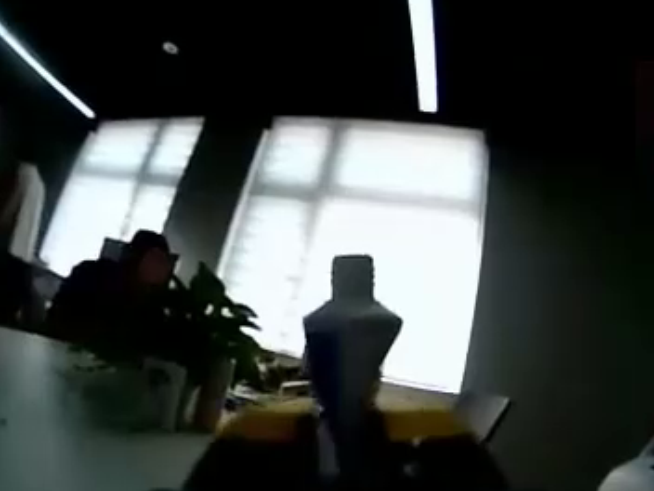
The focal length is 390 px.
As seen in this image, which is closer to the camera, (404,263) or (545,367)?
(545,367)

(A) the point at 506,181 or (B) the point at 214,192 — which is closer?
(A) the point at 506,181

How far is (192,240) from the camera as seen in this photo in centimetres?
315.6

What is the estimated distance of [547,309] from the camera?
86.37 inches

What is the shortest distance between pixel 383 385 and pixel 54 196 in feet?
14.349

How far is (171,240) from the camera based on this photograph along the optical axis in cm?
321.8

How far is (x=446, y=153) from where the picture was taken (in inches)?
113.08

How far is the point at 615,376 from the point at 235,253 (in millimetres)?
2898

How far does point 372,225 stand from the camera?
2.833 metres

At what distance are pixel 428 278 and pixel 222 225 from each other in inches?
66.37

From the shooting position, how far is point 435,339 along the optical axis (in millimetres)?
2449

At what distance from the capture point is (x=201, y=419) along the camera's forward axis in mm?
762

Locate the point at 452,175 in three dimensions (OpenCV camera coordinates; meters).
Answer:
(0.942, -0.522, 2.798)

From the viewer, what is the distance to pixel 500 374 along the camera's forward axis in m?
2.175

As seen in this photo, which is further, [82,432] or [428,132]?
[428,132]

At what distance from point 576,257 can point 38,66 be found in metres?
5.132

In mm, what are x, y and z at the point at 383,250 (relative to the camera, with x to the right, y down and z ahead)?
(401, 33, 2747)
